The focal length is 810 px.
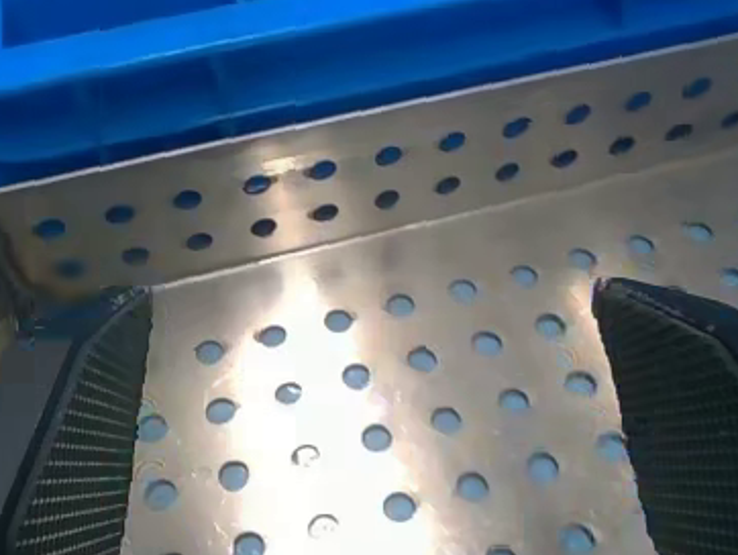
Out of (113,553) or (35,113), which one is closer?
(113,553)

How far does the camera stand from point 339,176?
18.3cm

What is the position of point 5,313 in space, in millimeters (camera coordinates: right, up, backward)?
(-78, -8, -167)

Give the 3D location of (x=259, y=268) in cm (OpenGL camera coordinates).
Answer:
(-2.7, 0.2, -19.7)

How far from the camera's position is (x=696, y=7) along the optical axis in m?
0.193

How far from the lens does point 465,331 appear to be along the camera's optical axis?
0.189m

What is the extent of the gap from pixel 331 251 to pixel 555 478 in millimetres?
72

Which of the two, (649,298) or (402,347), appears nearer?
(649,298)

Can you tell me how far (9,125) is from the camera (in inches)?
6.27

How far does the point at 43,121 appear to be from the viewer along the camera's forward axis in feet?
0.526

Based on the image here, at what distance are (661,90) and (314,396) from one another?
0.351ft

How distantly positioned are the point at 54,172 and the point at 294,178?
5.4 cm

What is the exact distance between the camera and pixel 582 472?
6.71 inches

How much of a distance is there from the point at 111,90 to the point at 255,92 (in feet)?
0.101

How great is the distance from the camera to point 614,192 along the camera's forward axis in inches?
8.39

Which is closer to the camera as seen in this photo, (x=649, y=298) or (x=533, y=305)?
(x=649, y=298)

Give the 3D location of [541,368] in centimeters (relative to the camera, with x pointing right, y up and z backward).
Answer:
(3.7, -2.0, -18.4)

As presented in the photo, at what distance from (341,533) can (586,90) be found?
11.0cm

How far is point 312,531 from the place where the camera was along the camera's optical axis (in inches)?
6.38

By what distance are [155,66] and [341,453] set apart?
88 mm

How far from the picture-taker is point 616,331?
104mm
